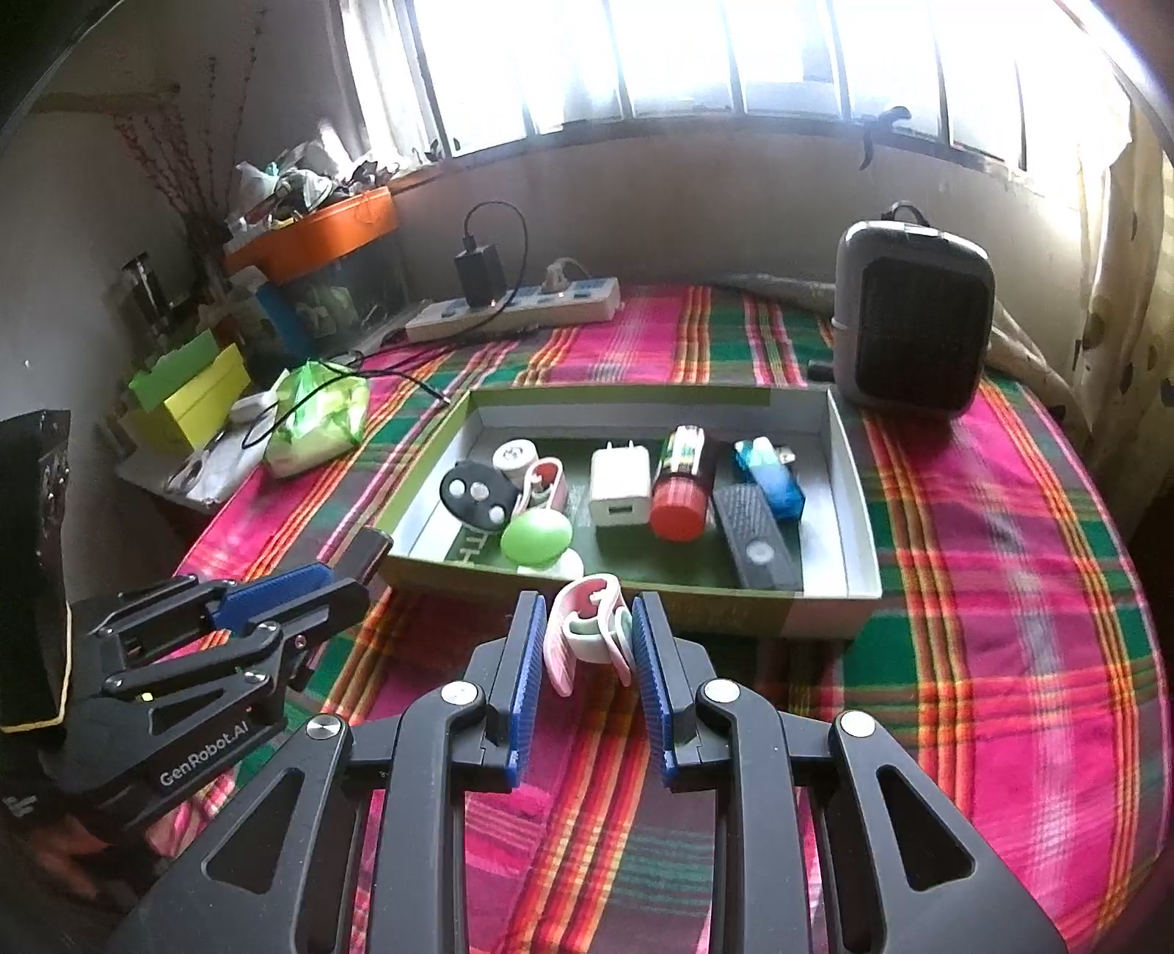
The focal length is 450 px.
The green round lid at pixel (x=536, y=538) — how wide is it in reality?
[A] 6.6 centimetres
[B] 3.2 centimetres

[B] 3.2 centimetres

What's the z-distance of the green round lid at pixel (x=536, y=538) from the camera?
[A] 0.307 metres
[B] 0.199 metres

[B] 0.199 metres

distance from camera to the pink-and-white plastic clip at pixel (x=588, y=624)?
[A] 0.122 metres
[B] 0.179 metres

[A] 0.122 metres

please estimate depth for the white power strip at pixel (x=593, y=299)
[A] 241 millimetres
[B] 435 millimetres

[B] 435 millimetres

